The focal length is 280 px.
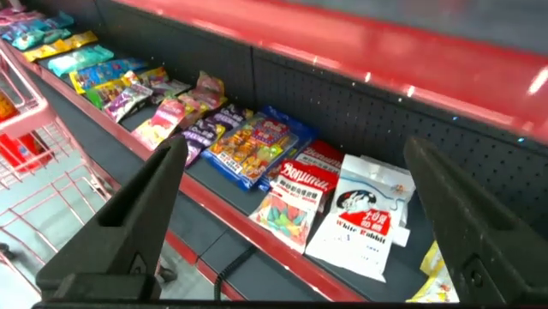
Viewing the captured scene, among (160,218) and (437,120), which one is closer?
(160,218)

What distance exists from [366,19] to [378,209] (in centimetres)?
40.4

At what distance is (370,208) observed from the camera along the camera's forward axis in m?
0.528

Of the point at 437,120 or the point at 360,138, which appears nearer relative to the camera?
the point at 437,120

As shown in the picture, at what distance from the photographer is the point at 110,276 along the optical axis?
6.5 centimetres

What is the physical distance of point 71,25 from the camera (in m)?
1.334

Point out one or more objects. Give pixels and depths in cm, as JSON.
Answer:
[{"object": "white bag", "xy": [364, 214], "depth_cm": 52.3}]

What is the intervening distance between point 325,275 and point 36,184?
140.0cm

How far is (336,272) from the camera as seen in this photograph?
0.487 meters

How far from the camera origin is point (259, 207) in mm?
571

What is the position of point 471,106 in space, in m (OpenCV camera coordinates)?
(0.119, -0.030, 0.169)

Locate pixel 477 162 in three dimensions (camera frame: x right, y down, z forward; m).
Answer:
(0.373, 0.013, 0.513)

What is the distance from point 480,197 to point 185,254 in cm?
100.5

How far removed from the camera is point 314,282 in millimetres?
503

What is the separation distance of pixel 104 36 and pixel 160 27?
0.483 meters

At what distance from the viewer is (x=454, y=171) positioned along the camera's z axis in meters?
0.099

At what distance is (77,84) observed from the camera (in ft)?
2.993

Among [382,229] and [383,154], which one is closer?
[382,229]
